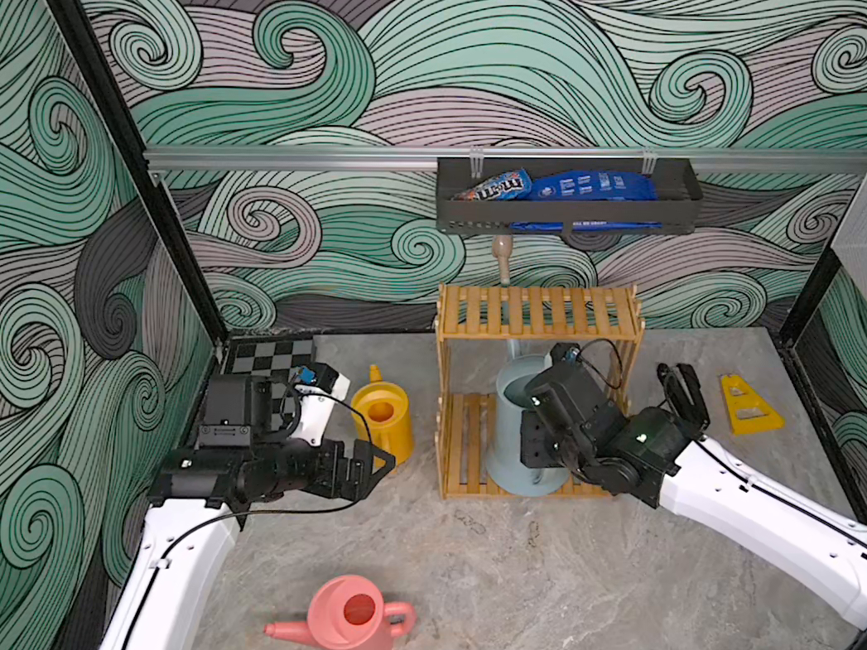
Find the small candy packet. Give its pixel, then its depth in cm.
(510, 185), 93.4 cm
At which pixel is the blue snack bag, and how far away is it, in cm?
(569, 185), 93.9 cm
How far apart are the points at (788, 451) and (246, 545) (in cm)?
92.0
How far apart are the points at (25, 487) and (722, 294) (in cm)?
119.1
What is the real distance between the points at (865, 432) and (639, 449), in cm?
73.5
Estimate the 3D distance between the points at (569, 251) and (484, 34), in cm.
41.8
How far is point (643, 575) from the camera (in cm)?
90.8
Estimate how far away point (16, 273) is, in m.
0.734
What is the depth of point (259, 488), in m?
0.567
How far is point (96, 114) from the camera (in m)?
0.892
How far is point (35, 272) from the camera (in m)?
0.766
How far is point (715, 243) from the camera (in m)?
1.109
